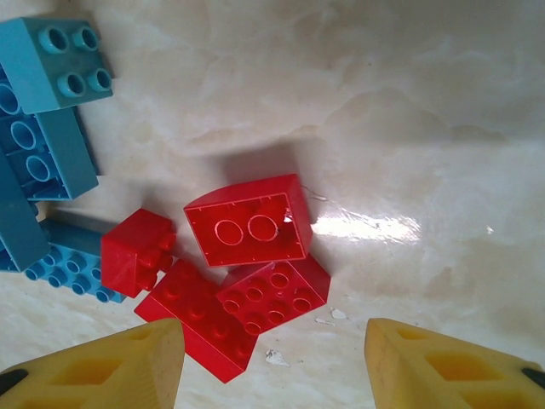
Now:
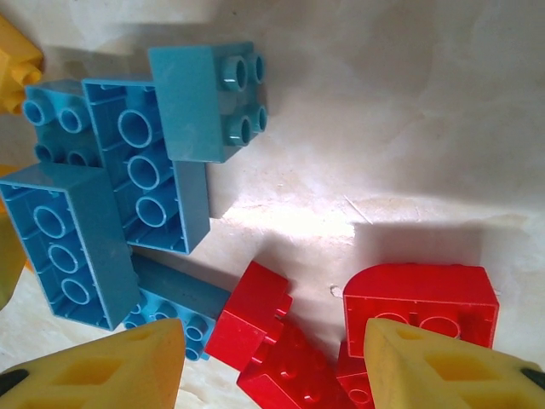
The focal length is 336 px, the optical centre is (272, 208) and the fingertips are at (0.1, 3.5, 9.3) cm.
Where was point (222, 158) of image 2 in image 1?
[59, 105]
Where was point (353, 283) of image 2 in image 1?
[195, 201]
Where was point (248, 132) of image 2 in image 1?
[81, 85]
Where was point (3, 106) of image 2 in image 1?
out of view
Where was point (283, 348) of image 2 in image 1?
[172, 277]
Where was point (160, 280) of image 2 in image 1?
[72, 238]
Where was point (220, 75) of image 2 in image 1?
[38, 41]
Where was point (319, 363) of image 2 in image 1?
[209, 291]
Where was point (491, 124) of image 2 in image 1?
[264, 54]
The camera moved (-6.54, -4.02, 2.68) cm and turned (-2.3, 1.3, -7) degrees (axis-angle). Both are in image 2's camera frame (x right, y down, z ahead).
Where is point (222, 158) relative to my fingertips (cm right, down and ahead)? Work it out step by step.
Match in image 1: (59, 105)
Lens distortion: small
Corrected for the turn = (59, 105) rotated by (2.3, -1.3, 7) degrees = (60, 62)
Disparity in x = 60 - 222 = -162 px
Pixels from centre = 60 - 272 = -212 px
Depth = (focal length · move right - pixels from centre · move ahead) / disparity = (336 · (-6.54) - (-212) · 2.68) / (-162) = (-2197.44 - (-568.16)) / (-162) = -1629.28 / (-162) = 10.1 cm
Right of the camera = (x - centre x) · depth / focal length = (222 - 272) · 10.1 / 336 = -1.5 cm
Down from the camera = (y - centre y) · depth / focal length = (158 - 208) · 10.1 / 336 = -1.5 cm
Offset = (right, down, depth) - fingertips = (-1.5, -1.5, 10.1) - (0.1, 3.5, 9.3) = (-1.6, -5.0, 0.8) cm
Is that point where the fingertips would close? no
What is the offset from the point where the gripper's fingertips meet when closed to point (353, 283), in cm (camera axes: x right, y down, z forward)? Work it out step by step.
Match in image 1: (195, 201)
Lens distortion: small
Corrected for the turn = (195, 201) rotated by (2.3, -1.3, 7) degrees = (189, 178)
Disparity in x = 189 - 353 = -164 px
Pixels from centre = 189 - 272 = -83 px
Depth = (focal length · move right - pixels from centre · move ahead) / disparity = (336 · (-6.54) - (-83) · 2.68) / (-164) = (-2197.44 - (-222.44)) / (-164) = -1975 / (-164) = 12.0 cm
Right of the camera = (x - centre x) · depth / focal length = (353 - 272) · 12.0 / 336 = 2.9 cm
Down from the camera = (y - centre y) · depth / focal length = (283 - 208) · 12.0 / 336 = 2.7 cm
Offset = (right, down, depth) - fingertips = (2.9, 2.7, 12.0) - (0.1, 3.5, 9.3) = (2.8, -0.8, 2.7) cm
Is that point where the fingertips would close? no
